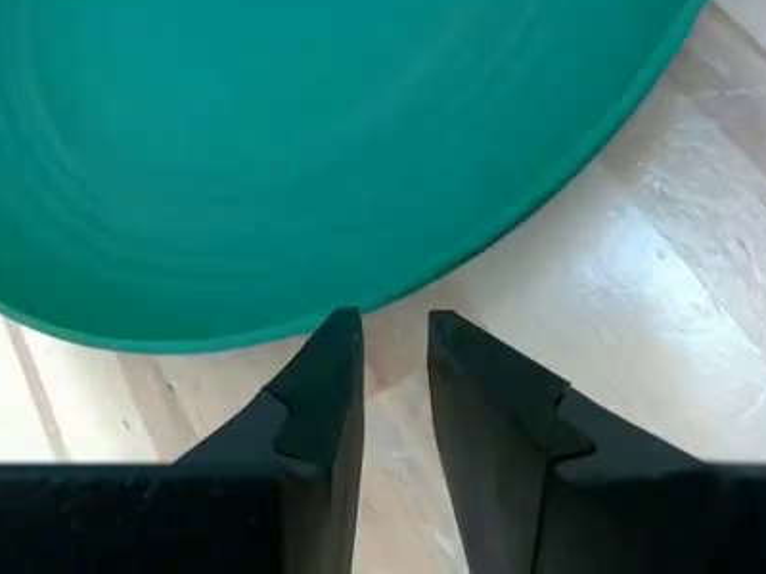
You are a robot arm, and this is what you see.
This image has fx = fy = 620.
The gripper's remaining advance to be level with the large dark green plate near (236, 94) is 8.8cm.
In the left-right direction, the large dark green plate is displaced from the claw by 4.1cm to the left.
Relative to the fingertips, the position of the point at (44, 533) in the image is lower.
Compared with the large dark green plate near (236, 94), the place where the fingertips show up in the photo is lower.
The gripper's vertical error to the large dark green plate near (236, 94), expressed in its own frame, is 3.0cm up.
